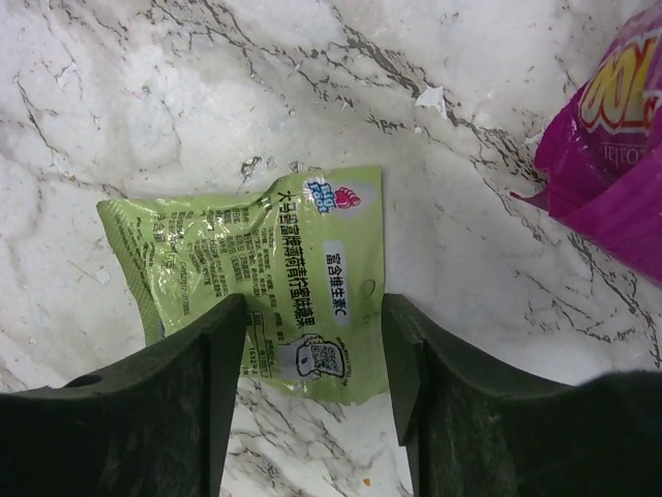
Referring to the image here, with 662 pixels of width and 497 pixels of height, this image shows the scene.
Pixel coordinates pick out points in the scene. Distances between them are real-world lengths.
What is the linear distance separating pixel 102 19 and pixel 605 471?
17.8cm

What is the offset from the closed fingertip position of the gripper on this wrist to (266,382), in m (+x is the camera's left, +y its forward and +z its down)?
(0.019, 0.011, 0.034)

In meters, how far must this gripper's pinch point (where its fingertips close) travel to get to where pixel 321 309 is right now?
0.006

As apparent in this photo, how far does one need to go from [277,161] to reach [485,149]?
0.229 feet

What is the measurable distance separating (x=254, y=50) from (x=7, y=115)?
10.5 cm

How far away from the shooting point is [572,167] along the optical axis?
100 mm

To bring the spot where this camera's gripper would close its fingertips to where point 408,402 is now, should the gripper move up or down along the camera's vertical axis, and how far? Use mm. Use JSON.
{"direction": "down", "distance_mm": 21}

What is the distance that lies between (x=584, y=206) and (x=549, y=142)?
0.046 metres

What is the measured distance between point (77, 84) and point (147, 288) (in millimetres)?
80

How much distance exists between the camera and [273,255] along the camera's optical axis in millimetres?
140

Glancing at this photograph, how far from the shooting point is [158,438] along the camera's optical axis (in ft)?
0.230

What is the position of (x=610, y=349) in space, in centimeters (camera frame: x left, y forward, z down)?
(-9.9, 14.3, 3.5)

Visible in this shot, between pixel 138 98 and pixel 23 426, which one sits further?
pixel 138 98

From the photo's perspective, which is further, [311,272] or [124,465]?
[311,272]

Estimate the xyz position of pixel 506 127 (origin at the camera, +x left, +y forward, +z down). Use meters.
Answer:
(-0.055, 0.127, -0.039)

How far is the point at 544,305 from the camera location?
0.142 meters

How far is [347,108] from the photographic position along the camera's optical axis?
0.134 m

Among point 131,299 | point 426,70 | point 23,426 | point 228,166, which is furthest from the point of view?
point 131,299

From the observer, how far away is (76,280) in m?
0.176

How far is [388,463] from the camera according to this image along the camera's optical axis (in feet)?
0.577

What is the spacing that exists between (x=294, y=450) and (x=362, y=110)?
14.8 centimetres

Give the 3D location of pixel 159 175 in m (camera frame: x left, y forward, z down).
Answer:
(0.066, 0.154, -0.028)

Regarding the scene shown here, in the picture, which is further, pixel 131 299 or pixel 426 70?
pixel 131 299

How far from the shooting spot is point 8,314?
0.190m

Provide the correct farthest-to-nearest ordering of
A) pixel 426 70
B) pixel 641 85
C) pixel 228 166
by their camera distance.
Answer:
pixel 228 166 → pixel 426 70 → pixel 641 85

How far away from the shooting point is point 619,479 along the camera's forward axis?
3.6 centimetres

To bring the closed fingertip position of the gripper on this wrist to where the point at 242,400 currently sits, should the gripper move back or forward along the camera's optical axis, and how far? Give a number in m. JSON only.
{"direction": "forward", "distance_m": 0.030}
